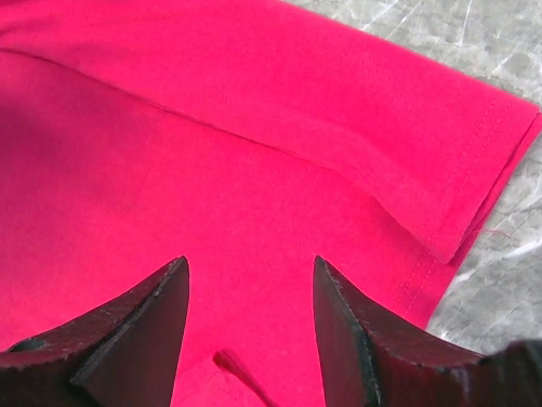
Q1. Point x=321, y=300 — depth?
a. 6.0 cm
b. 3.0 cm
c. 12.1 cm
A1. c

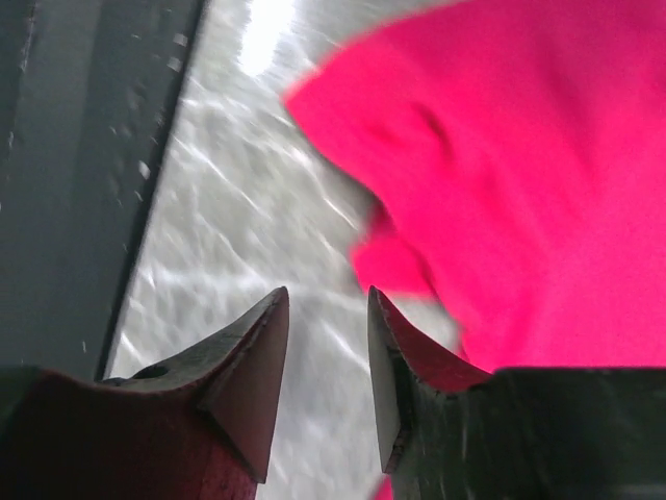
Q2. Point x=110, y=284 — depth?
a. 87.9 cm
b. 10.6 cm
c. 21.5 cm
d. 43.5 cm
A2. c

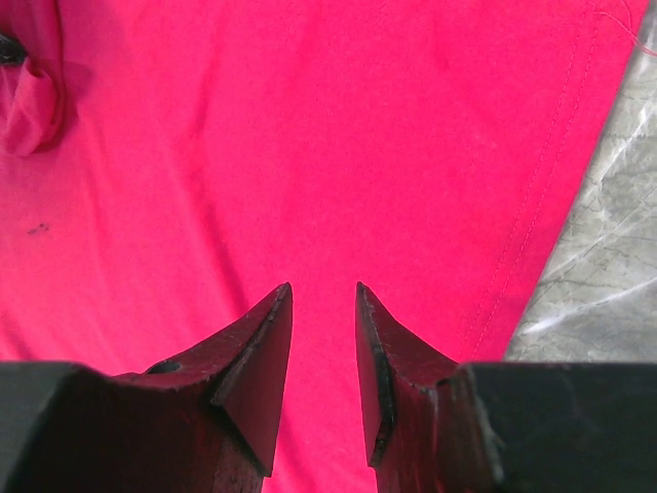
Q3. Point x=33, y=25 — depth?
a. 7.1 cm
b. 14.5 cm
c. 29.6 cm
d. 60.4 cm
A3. c

